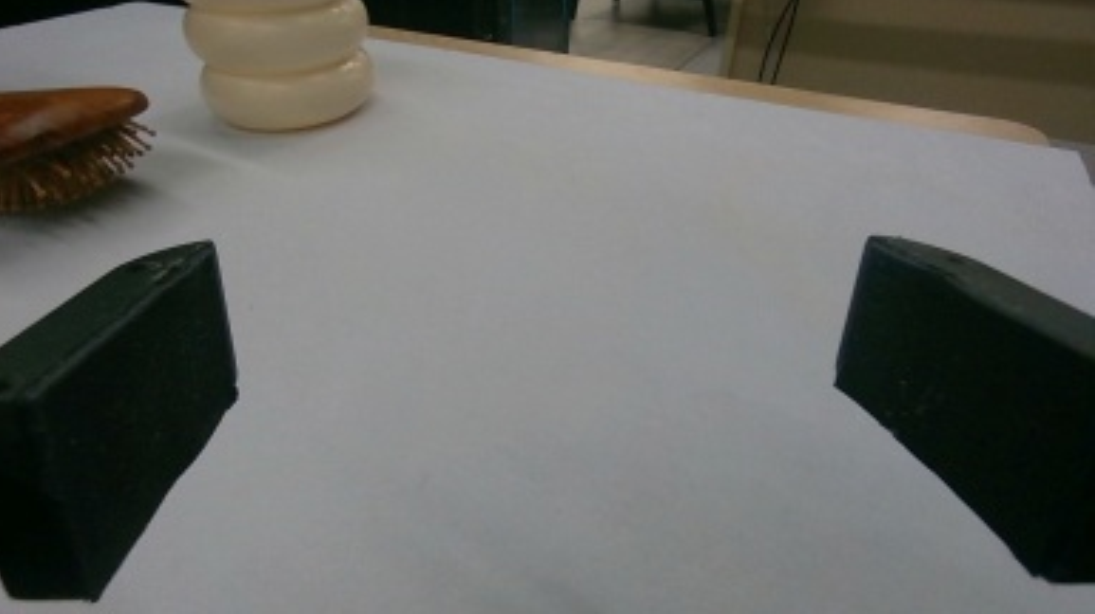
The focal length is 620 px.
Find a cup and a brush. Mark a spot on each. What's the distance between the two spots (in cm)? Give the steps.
Cup: at (268, 24), depth: about 32.2 cm
Brush: at (18, 143), depth: about 24.2 cm
Difference in the image plane: about 10.6 cm
Depth difference = 32.2 - 24.2 = 8.0 cm
Total distance = sqrt(difference in the image plane^2 + depth difference^2) = sqrt(10.6^2 + 8.0^2) = 13.3 cm
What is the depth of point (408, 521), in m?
0.152
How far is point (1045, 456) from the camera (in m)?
0.067
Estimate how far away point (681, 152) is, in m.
0.327
